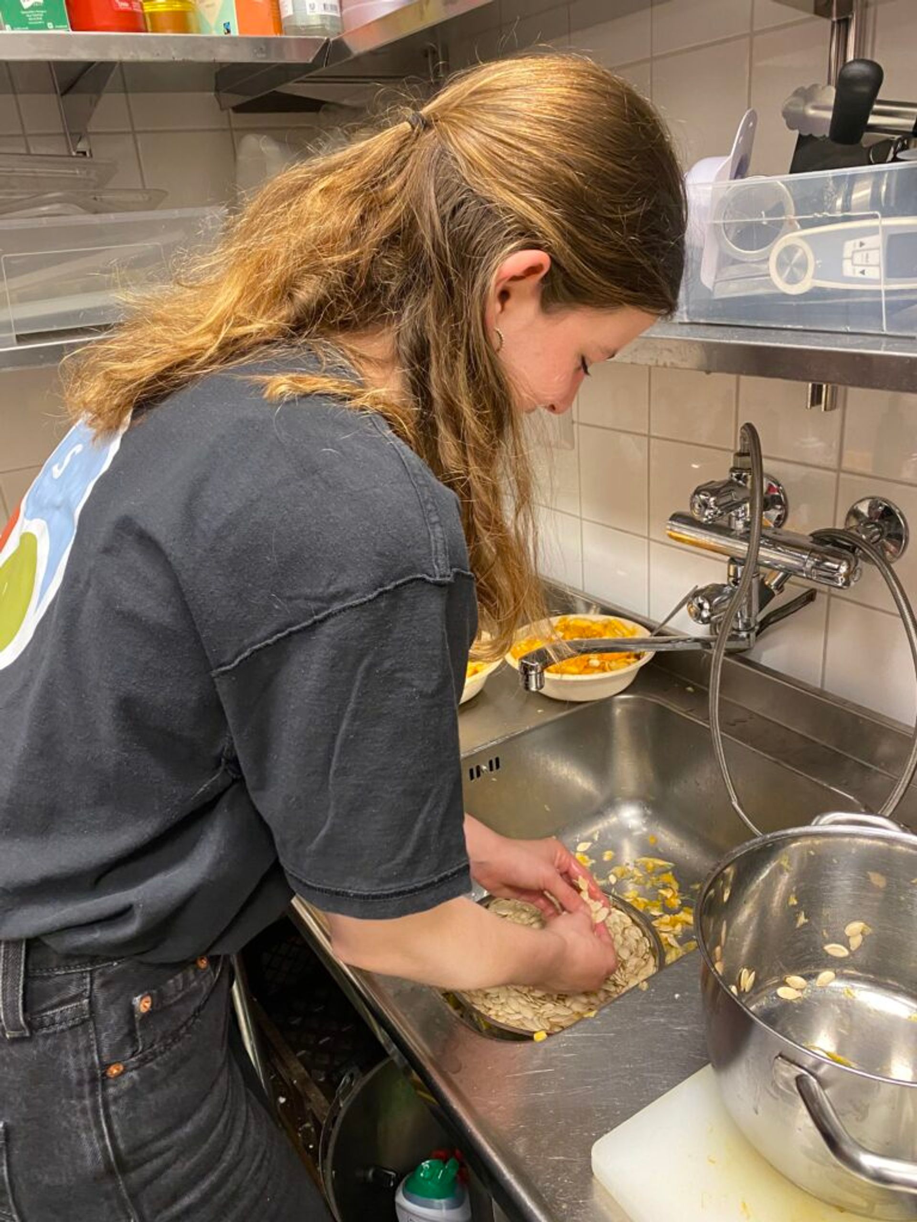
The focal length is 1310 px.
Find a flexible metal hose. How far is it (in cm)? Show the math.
Pixel: (735, 604)
Opposite edges: (753, 428), (753, 835)
Size in pixels = 835 − 428 = 407 px
True size ≈ 42.2 cm
Depth = focal length × true size / size in pixels = 1310 × 42.2 / 407 = 135.8 cm
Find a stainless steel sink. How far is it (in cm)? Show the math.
Pixel: (636, 788)
Opposite edges: (467, 774), (859, 806)
Size in pixels = √((859 − 467)² + (806 − 774)²) = 393 px
True size ≈ 48.1 cm
Depth = focal length × true size / size in pixels = 1310 × 48.1 / 393 = 160.3 cm
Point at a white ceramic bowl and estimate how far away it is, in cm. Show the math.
Pixel: (588, 681)
Opposite edges: (515, 670), (652, 657)
Size in pixels = √((652 − 515)² + (670 − 657)²) = 138 px
True size ≈ 16.8 cm
Depth = focal length × true size / size in pixels = 1310 × 16.8 / 138 = 159.5 cm
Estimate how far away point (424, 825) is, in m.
0.940
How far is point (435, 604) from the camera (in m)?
0.915
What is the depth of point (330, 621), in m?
0.899
